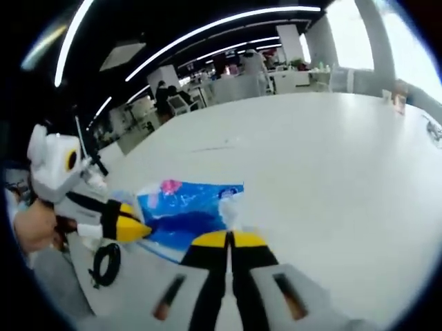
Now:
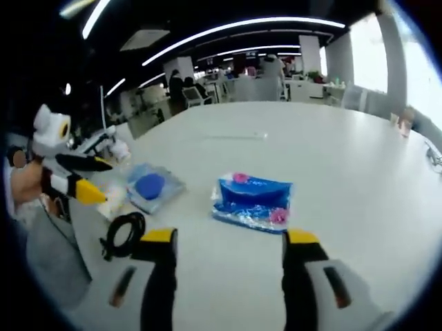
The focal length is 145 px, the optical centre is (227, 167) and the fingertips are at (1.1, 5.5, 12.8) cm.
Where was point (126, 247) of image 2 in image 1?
[107, 277]
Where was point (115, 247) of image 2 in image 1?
[100, 277]
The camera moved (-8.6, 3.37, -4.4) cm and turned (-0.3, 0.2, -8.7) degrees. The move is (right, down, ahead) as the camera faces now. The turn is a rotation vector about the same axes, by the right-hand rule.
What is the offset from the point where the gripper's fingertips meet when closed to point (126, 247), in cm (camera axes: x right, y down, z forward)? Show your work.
Same point in image 1: (107, 277)
Lens distortion: too large to triangulate
Depth by eye ≈ 18.8 cm
Right of the camera ≈ -18.7 cm
Down from the camera ≈ 14.9 cm
From the fingertips = (right, down, depth) − fingertips = (-18.7, 14.9, 18.8) − (1.1, 5.5, 12.8) = (-19.8, 9.4, 6.0) cm
Would closing now pinch that exact spot? no
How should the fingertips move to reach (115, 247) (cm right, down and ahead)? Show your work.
Same point in image 1: (100, 277)
Lens distortion: too large to triangulate
Depth by eye ≈ 18.3 cm
Right of the camera ≈ -21.6 cm
Down from the camera ≈ 15.6 cm
From the fingertips = (right, down, depth) − fingertips = (-21.6, 15.6, 18.3) − (1.1, 5.5, 12.8) = (-22.7, 10.1, 5.5) cm
Would closing now pinch that exact spot? no
